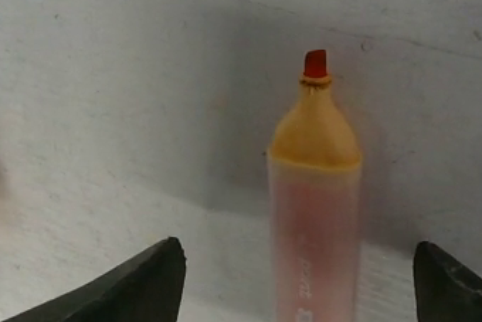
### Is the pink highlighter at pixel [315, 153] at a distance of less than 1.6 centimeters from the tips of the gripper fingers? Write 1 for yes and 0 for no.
0

